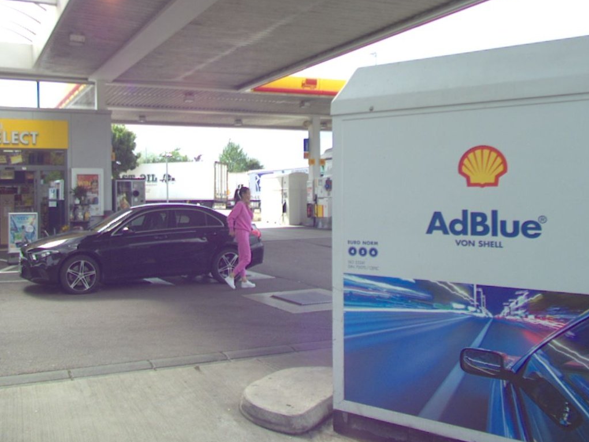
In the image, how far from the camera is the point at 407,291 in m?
10.0

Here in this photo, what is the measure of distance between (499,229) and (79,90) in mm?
16792

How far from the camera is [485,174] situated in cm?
341

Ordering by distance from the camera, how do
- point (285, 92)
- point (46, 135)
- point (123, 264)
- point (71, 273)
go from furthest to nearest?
point (285, 92)
point (46, 135)
point (123, 264)
point (71, 273)

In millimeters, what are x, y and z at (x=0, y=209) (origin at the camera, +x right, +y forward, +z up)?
(-9175, 16819, 310)

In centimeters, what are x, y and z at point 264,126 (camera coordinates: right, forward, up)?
(-159, 3073, 487)

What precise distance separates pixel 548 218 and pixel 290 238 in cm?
1760

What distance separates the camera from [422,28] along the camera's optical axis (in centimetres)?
345

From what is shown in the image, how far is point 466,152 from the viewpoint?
3.41 m

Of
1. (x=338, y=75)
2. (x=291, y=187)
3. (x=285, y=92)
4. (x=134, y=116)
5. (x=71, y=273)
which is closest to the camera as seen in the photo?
(x=71, y=273)

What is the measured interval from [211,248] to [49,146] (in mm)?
7834

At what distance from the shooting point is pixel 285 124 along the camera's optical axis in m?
29.8

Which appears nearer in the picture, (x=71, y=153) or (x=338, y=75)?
(x=71, y=153)

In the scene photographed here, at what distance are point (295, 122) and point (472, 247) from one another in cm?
2594

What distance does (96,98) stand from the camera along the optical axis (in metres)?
19.9

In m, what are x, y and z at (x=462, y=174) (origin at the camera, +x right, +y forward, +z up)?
(0.92, 3.45, 0.26)

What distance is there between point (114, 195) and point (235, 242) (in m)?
8.15

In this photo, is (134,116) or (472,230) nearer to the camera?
(472,230)

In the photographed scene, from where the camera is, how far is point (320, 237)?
21276 millimetres

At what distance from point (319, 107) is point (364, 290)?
50.9 ft

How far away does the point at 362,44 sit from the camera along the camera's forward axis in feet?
11.9

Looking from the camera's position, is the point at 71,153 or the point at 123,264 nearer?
the point at 123,264

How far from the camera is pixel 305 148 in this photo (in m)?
26.7
